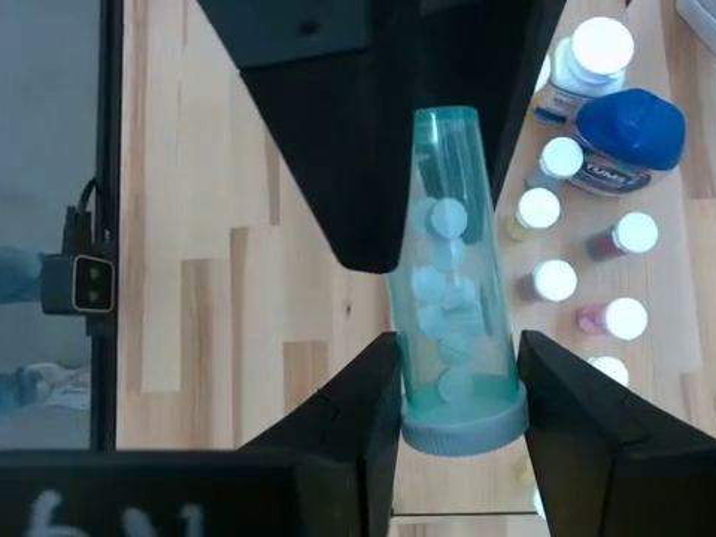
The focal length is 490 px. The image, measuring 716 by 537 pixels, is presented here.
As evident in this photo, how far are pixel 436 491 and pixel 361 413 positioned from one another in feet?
1.040

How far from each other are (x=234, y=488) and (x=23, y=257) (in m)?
1.525

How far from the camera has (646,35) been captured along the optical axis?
1.363ft

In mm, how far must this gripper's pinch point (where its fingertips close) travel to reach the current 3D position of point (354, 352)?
307

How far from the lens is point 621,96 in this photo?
279 mm

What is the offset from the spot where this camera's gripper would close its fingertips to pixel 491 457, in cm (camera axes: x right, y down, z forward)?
(7.6, 12.0, 23.8)

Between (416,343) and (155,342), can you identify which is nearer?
(416,343)

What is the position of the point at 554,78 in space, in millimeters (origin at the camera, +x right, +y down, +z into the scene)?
(134, -130, 317)

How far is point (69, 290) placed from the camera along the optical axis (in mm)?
384

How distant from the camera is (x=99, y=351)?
1.414ft

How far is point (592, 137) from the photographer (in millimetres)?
295

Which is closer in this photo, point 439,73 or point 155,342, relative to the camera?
point 439,73

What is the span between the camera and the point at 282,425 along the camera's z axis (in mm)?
67

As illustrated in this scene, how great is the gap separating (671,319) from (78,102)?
57.51 inches

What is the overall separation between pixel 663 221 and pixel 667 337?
100 millimetres

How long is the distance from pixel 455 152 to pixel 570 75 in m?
0.269

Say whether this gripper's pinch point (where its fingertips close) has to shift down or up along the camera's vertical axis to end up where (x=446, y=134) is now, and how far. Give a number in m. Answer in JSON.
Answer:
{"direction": "up", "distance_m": 0.044}

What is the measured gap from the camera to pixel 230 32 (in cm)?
7.8

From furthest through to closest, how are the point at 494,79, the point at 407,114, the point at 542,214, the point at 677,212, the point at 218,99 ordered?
the point at 218,99
the point at 677,212
the point at 542,214
the point at 494,79
the point at 407,114

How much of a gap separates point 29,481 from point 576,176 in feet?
1.207

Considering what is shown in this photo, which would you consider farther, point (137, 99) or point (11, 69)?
point (11, 69)

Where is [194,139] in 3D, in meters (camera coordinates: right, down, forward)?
(-0.144, -0.115, 0.448)

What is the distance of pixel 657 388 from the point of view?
377 millimetres

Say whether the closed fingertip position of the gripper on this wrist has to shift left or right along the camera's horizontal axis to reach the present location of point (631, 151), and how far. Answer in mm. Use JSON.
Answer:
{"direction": "right", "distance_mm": 147}

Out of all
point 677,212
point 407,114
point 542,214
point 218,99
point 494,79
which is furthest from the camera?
point 218,99

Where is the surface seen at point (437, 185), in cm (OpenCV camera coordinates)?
(1.5, -1.5, 8.6)

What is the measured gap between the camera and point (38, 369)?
51.35 inches
